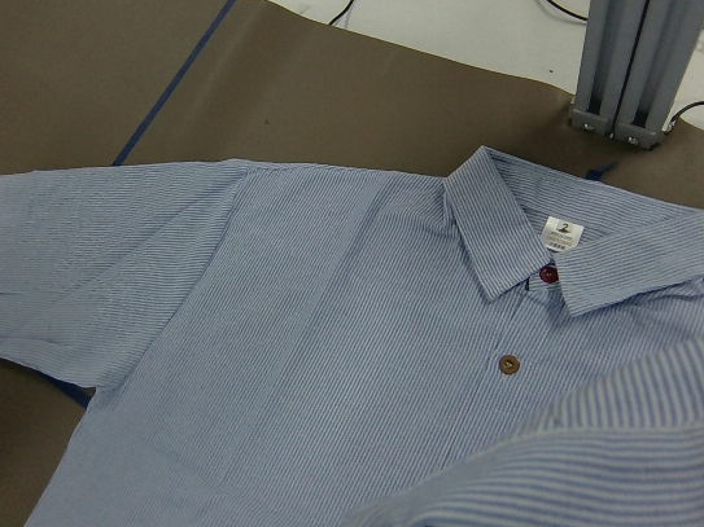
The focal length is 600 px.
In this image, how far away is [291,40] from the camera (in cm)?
57.2

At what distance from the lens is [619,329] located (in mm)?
407

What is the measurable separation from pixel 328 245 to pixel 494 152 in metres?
0.151

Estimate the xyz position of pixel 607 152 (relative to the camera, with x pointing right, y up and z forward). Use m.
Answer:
(0.193, 0.084, 0.452)

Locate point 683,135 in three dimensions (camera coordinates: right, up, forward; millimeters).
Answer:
(244, 94, 440)

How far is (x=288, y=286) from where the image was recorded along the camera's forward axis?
0.479 meters

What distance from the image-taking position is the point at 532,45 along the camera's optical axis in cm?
62.5

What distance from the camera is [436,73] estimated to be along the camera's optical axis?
518 mm

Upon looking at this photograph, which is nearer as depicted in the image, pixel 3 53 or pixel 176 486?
pixel 176 486

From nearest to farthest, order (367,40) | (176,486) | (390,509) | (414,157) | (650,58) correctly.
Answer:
(390,509) < (650,58) < (176,486) < (414,157) < (367,40)

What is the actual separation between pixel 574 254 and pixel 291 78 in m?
0.302

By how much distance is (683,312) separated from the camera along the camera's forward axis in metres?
0.400

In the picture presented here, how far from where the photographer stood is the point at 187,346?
18.98 inches

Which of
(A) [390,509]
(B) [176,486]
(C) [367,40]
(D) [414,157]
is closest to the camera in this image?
(A) [390,509]

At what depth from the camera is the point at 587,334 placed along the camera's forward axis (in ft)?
1.346

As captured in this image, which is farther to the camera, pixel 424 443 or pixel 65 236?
pixel 65 236

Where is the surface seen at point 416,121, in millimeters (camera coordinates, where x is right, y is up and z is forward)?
(55, 121, 506)

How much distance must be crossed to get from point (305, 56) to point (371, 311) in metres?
0.263

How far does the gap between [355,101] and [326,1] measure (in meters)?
0.255

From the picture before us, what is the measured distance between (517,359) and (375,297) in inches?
4.41

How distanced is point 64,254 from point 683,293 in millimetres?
505

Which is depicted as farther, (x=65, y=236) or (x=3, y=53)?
(x=3, y=53)

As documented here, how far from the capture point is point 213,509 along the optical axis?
1.406 ft
